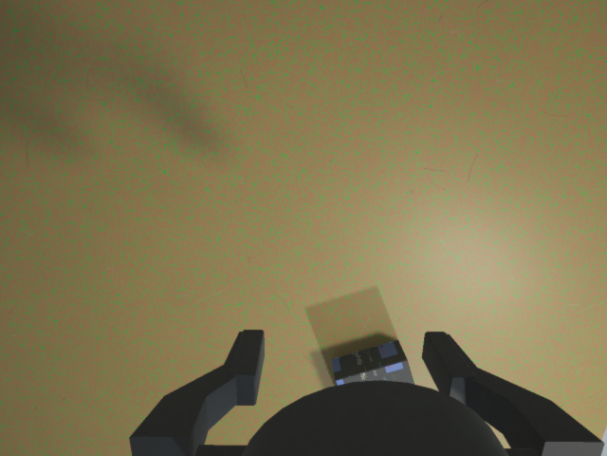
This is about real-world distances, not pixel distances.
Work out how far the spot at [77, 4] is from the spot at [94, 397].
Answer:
13.6 inches
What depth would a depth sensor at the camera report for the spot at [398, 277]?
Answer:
12.1 inches
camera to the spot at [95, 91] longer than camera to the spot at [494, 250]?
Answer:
No
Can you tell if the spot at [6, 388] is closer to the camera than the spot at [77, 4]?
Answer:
No
